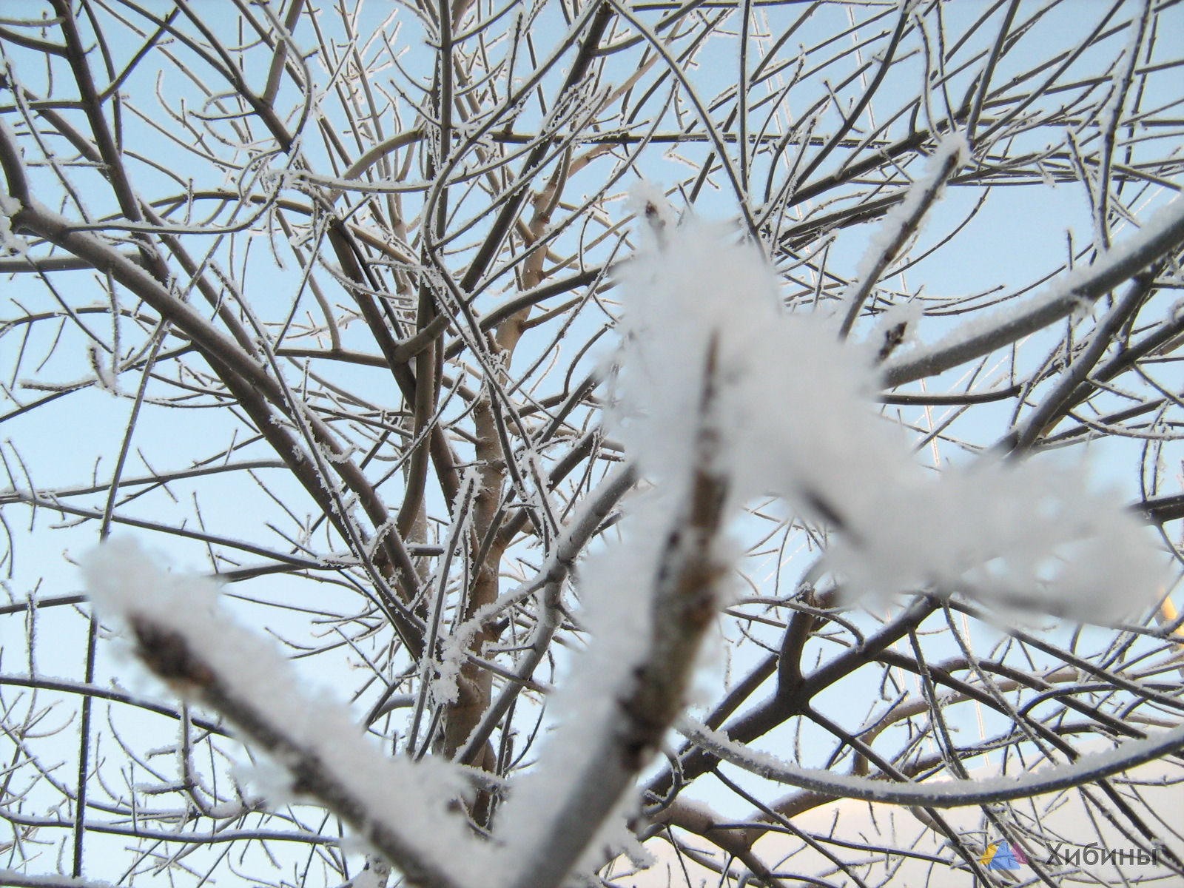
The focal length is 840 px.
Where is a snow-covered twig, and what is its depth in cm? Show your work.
Pixel: (903, 225)
Opposite edges: (838, 334), (962, 135)
Size in the image = √((962 - 838)² + (334 - 135)²) = 234 px
Actual size ≈ 7.2 cm
Depth = focal length × actual size / size in the image = 840 × 7.2 / 234 = 25.8 cm
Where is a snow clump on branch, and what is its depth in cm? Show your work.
Pixel: (846, 442)
Opposite edges: (624, 286), (1126, 613)
Size in the image = √((1126 - 624)² + (613 - 286)²) = 599 px
Actual size ≈ 8.9 cm
Depth = focal length × actual size / size in the image = 840 × 8.9 / 599 = 12.5 cm
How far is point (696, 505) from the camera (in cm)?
12.1
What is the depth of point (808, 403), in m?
0.12
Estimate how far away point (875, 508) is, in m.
0.12
